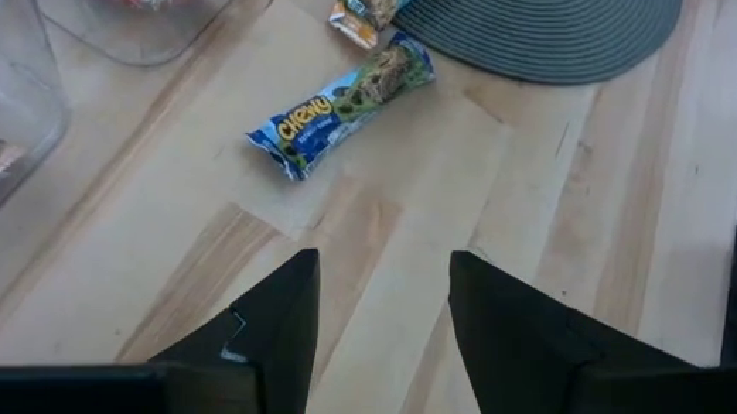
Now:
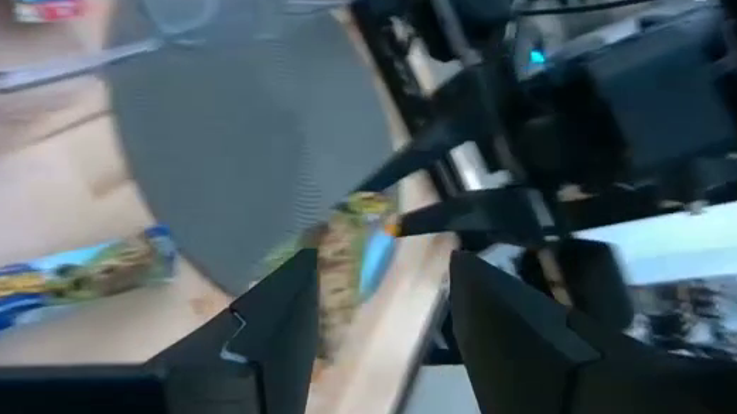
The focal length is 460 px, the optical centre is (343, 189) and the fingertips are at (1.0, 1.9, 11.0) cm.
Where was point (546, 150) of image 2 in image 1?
out of view
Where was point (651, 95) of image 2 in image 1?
out of view
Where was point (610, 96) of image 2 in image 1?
out of view
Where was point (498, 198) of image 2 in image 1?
out of view
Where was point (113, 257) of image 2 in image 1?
[375, 68]
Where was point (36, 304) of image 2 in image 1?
[335, 122]
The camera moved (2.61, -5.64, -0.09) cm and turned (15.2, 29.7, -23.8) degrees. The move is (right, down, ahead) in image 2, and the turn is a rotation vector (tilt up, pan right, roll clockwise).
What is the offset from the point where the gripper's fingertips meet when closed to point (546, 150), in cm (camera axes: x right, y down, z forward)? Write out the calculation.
Match in image 1: out of view, so can't triangulate
Depth by eye ~ 21.0 cm
Right of the camera = (x - centre x) * depth / focal length = (546 - 343) * 21.0 / 460 = 9.3 cm
Down from the camera = (y - centre y) * depth / focal length = (150 - 189) * 21.0 / 460 = -1.8 cm
Offset = (right, down, depth) - fingertips = (9.3, -1.8, 21.0) - (1.0, 1.9, 11.0) = (8.3, -3.7, 10.0) cm
Between the fingers? no
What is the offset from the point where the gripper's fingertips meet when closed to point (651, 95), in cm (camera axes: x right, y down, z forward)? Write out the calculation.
Match in image 1: out of view, so can't triangulate
Depth by eye ~ 16.0 cm
Right of the camera ~ 10.9 cm
Down from the camera ~ -3.3 cm
Offset = (right, down, depth) - fingertips = (10.9, -3.3, 16.0) - (1.0, 1.9, 11.0) = (9.9, -5.2, 5.0) cm
Between the fingers? no
